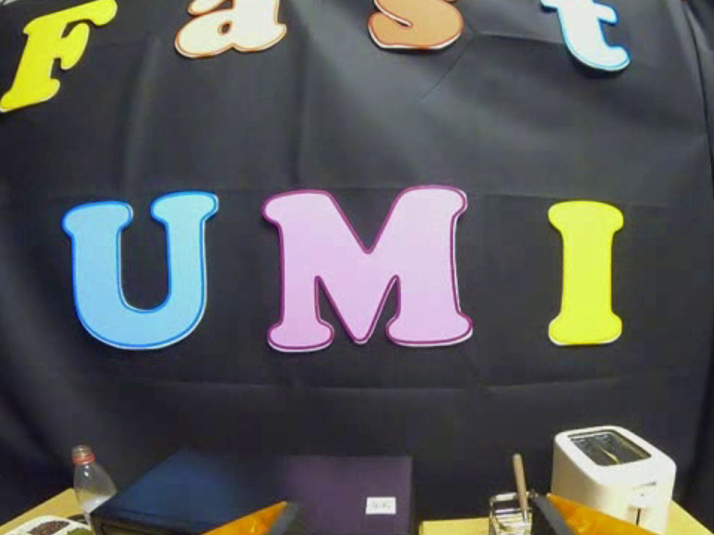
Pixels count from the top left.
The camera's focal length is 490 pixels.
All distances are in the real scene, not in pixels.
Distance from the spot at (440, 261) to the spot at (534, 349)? The distance is about 25.1 centimeters.
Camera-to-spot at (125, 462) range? Roughly 81.1 centimeters.
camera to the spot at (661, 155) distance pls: That's 86.9 centimeters.
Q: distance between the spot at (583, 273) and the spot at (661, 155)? Somewhere around 36.5 centimeters.
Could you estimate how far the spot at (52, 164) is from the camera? It's roughly 88.0 centimeters from the lens.
